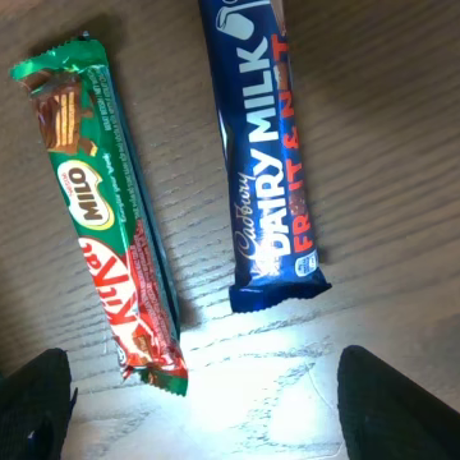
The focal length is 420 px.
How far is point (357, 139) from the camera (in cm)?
15.5
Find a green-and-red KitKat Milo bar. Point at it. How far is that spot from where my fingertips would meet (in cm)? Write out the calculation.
Where the fingertips would meet: at (197, 380), depth ≈ 9.5 cm
Green-and-red KitKat Milo bar: at (64, 77), depth ≈ 14.5 cm
Forward = object depth - fingertip depth = 14.5 - 9.5 = 5.0 cm
Right of the fingertips ≈ -4.7 cm
Down from the fingertips ≈ -8.8 cm
Total distance = √(forward² + right² + down²) = √(5.0² + (-4.7)² + (-8.8)²) = 11.2 cm
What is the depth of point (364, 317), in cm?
17.4
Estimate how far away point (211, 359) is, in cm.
19.0
